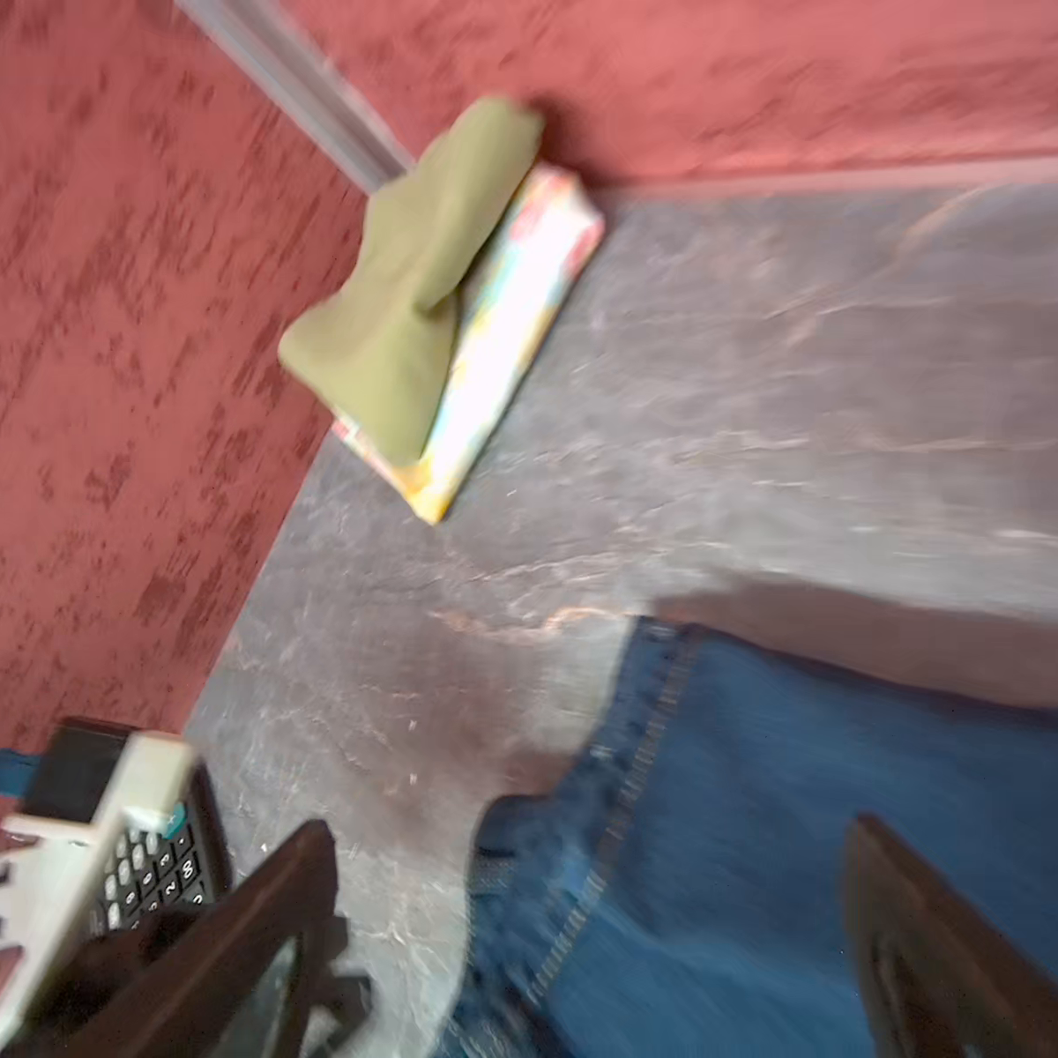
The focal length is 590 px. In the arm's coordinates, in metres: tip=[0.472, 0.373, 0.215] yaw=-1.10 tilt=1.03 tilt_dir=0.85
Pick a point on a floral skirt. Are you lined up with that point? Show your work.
Floral skirt: at (522, 311)
Spot straight below the gripper: (813, 848)
Error right in the image ~ -0.137 m
Error up in the image ~ 0.300 m
Image right, in the arm's axes = (cos(yaw), sin(yaw)) = (cos(-1.10), sin(-1.10)) = (0.454, -0.891)
Image up, in the arm's axes = (-sin(yaw), cos(yaw)) = (0.891, 0.454)
Move = error right * image right + error up * image up = -0.137 * (0.454, -0.891) + 0.300 * (0.891, 0.454) = (0.205, 0.258) m
New position = tip + move = (0.472, 0.373) + (0.205, 0.258) = (0.677, 0.631) m
Length of the move = sqrt(0.205**2 + 0.258**2) = 0.330 m
Lined up (within 0.02 m)? 0.330 >= 0.02, so no
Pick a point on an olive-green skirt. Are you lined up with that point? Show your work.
Olive-green skirt: at (420, 302)
Spot straight below the gripper: (813, 848)
Error right in the image ~ -0.184 m
Error up in the image ~ 0.292 m
Image right, in the arm's axes = (cos(yaw), sin(yaw)) = (cos(-1.10), sin(-1.10)) = (0.454, -0.891)
Image up, in the arm's axes = (-sin(yaw), cos(yaw)) = (0.891, 0.454)
Move = error right * image right + error up * image up = -0.184 * (0.454, -0.891) + 0.292 * (0.891, 0.454) = (0.177, 0.297) m
New position = tip + move = (0.472, 0.373) + (0.177, 0.297) = (0.649, 0.670) m
Length of the move = sqrt(0.177**2 + 0.297**2) = 0.346 m
Lined up (within 0.02 m)? 0.346 >= 0.02, so no
